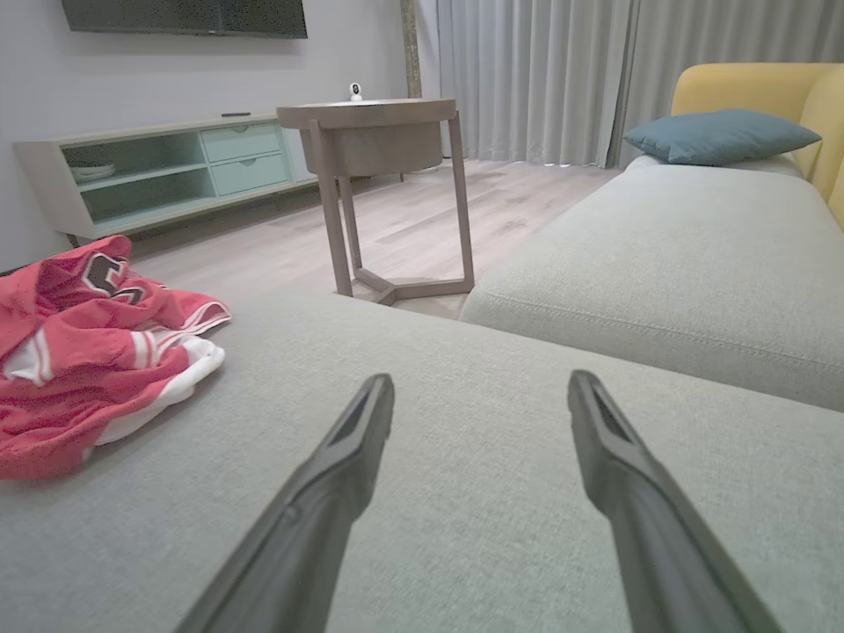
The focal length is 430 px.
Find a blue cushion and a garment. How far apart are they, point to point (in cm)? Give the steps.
Blue cushion: at (716, 135), depth ≈ 136.1 cm
Garment: at (69, 351), depth ≈ 30.0 cm
Difference in the image plane ≈ 126.6 cm
Depth difference = 136.1 - 30.0 = 106.1 cm
Distance = sqrt(difference in the image plane^2 + depth difference^2) = sqrt(126.6^2 + 106.1^2) = 165.2 cm
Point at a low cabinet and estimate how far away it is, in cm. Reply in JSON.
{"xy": [166, 168], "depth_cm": 190.1}
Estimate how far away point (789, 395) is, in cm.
46.4
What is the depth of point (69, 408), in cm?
31.3
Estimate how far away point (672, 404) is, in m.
0.327
